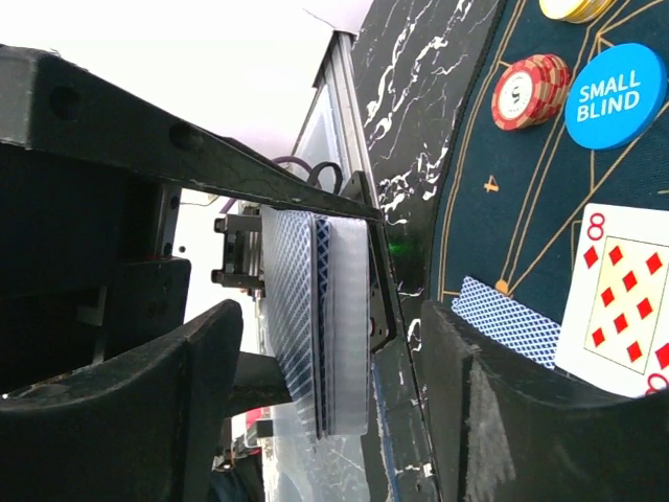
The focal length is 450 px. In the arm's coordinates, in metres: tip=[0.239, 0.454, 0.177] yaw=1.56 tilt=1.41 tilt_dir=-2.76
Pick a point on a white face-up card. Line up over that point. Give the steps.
White face-up card: at (645, 250)
Where the gripper would land: (328, 309)
Offset right in the picture ≈ 0.015 m
Offset up in the picture ≈ 0.032 m
Picture right, in the arm's axes = (cos(yaw), sin(yaw)) = (cos(1.56), sin(1.56)) = (0.011, 1.000)
Picture up, in the arm's axes = (-sin(yaw), cos(yaw)) = (-1.000, 0.011)
Move = offset right * picture right + offset up * picture up = 0.015 * (0.011, 1.000) + 0.032 * (-1.000, 0.011) = (-0.032, 0.015) m
Goal = tip + move = (0.239, 0.454) + (-0.032, 0.015) = (0.207, 0.469) m
Length of the move = sqrt((-0.032)^2 + 0.015^2) = 0.035 m
Lined up before the move (within 0.02 m)? 0.035 >= 0.02, so no
